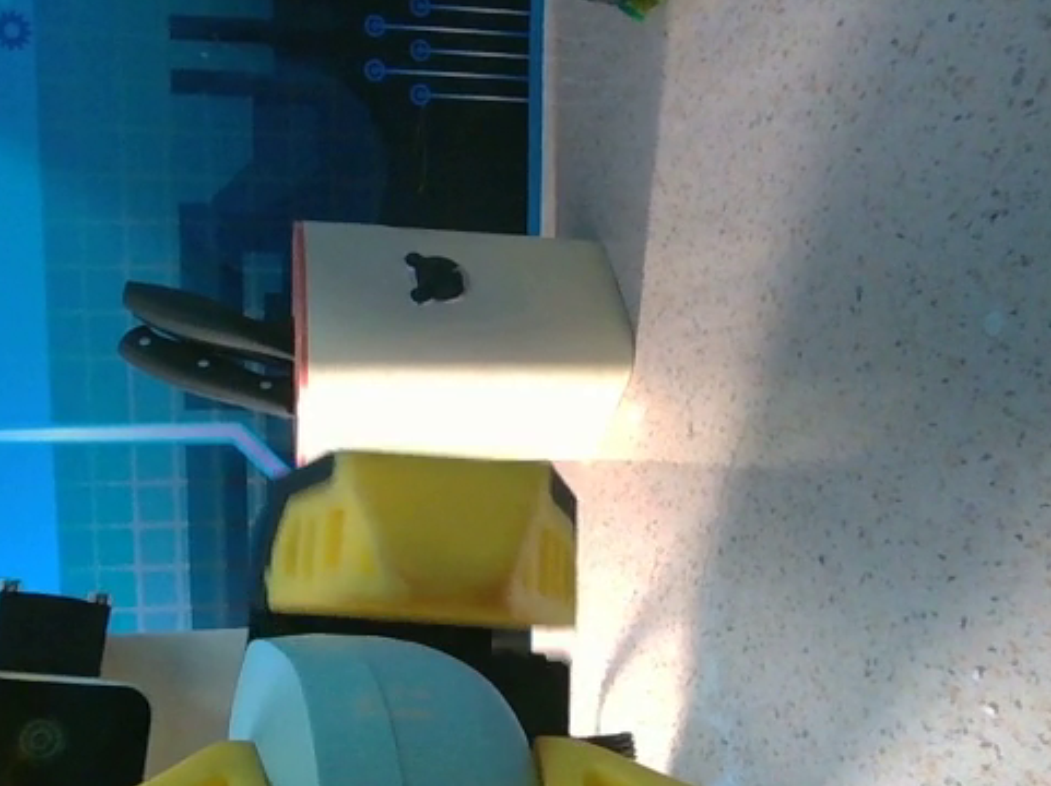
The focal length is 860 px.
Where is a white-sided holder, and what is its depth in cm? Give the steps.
Pixel: (462, 346)
Edge pixels: (298, 338), (632, 346)
Apparent span = sqrt((632 - 298)**2 + (346 - 338)**2) = 334 px
Actual span ~ 20.2 cm
Depth = focal length * actual span / apparent span = 860 * 20.2 / 334 = 52.0 cm
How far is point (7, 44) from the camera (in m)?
0.688
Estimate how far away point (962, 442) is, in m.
0.272
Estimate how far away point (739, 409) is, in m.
0.404
